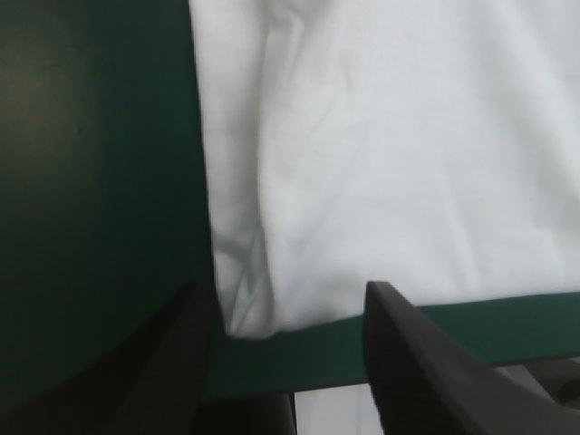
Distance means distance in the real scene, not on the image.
The vector from point (35, 338) to point (334, 306) has a length of 96 mm.
The distance between the lens and point (334, 306) is 152 mm.
The real-world distance between point (296, 290) and point (188, 192) is approximately 47 mm.
The estimated depth of point (265, 265) from the camera is 142 mm.
Along the camera's viewing axis, point (14, 146) is 125 mm out.
The range from the camera to point (188, 192) is 137 mm.
The z-distance from the camera to point (106, 130) is 127 mm.
